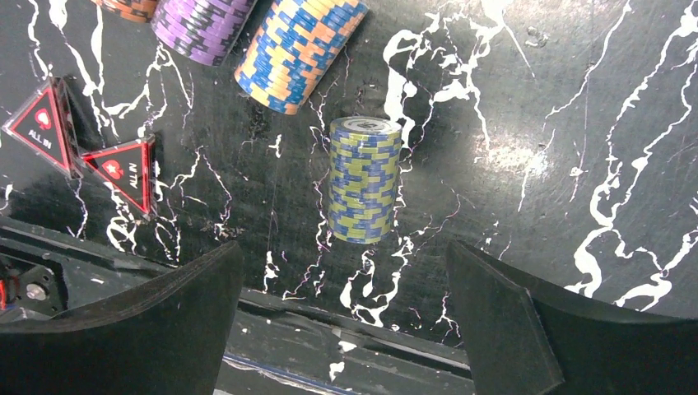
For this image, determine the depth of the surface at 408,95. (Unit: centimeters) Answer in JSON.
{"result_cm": 20.6}
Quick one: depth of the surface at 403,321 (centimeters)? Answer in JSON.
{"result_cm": 28.3}
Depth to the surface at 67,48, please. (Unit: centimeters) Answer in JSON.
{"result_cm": 23.4}
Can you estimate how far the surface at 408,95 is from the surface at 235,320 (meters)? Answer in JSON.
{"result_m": 0.250}
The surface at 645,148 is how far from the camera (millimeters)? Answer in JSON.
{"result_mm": 195}
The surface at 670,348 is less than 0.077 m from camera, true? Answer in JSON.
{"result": true}
